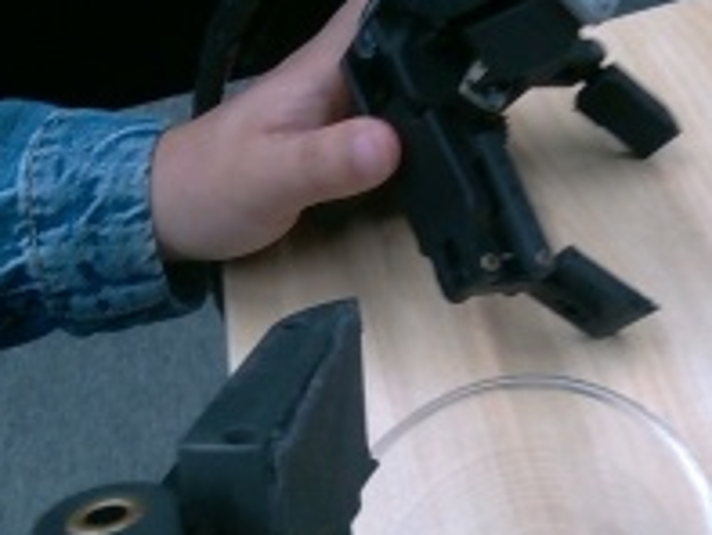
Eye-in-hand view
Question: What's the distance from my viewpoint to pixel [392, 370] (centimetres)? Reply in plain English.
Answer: It's 27.8 centimeters away.

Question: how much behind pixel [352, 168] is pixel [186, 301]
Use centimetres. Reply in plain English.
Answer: Roughly 8.3 centimeters farther from the camera.

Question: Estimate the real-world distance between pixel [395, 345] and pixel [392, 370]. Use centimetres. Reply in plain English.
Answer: 1.1 centimeters or so.

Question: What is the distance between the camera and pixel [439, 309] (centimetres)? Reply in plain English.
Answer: Depth: 29.1 centimeters.

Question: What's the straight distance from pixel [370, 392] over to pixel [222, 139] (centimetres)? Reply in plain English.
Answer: About 9.9 centimeters, straight-line.

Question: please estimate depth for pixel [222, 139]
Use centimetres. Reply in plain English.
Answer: The depth is 27.9 centimeters.

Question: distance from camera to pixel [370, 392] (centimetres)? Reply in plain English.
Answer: 27.5 centimeters from the camera.

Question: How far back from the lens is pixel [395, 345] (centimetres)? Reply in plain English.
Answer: Looks like 28.6 centimeters.

